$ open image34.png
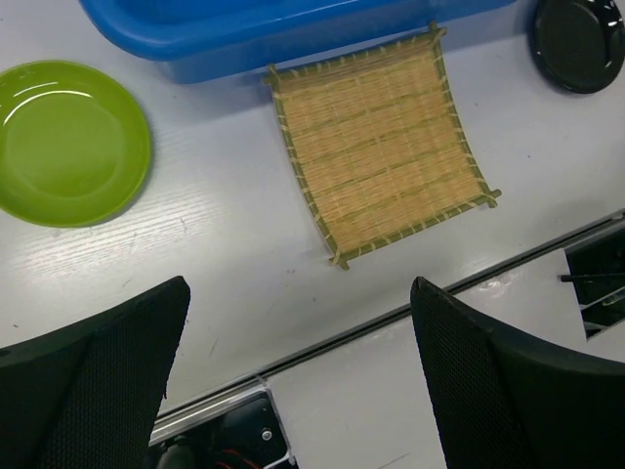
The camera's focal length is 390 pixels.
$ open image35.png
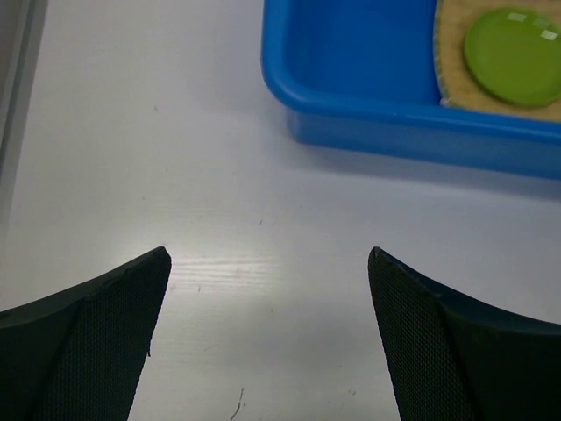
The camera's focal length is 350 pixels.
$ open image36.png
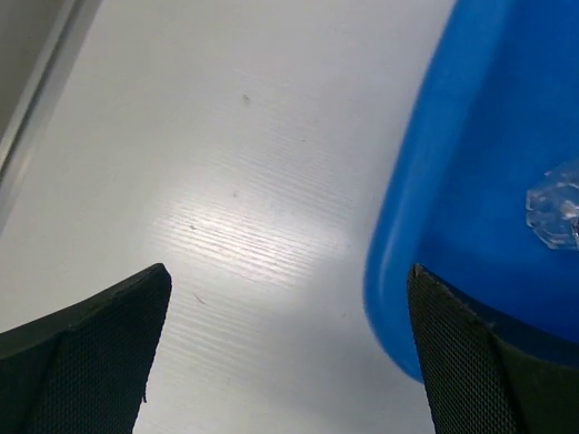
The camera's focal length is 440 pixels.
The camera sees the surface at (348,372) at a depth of 33.0 cm.
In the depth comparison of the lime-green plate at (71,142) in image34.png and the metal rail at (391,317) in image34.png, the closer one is the lime-green plate.
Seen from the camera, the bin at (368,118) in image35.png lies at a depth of 28.8 cm.
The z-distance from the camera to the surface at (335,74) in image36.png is 36.5 cm.
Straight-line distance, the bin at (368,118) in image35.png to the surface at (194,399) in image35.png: 32.5 cm.
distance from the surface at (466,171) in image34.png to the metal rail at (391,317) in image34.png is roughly 19.2 cm
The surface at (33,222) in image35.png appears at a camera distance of 38.4 cm.
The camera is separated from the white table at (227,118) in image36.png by 36.4 cm.
